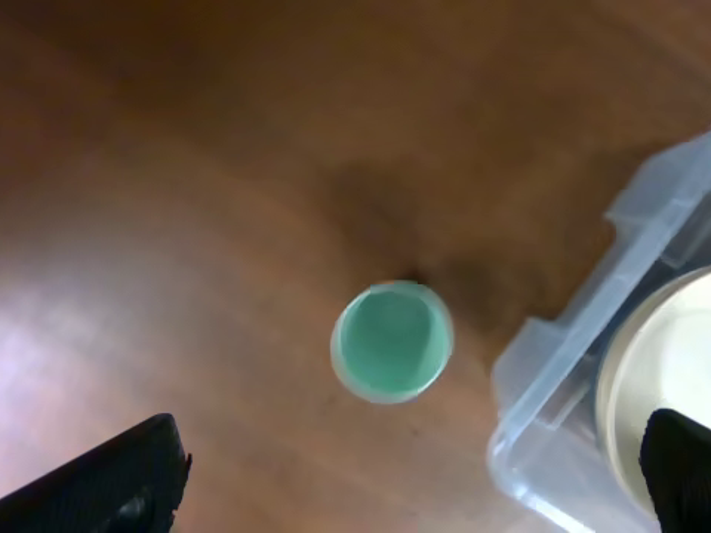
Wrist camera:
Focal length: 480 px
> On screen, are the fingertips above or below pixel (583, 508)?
above
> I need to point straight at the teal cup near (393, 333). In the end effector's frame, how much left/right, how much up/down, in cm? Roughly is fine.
left: 2 cm, then down: 14 cm
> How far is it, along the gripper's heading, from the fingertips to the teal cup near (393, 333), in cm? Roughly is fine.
24 cm
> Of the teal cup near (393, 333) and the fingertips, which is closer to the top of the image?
the teal cup near (393, 333)
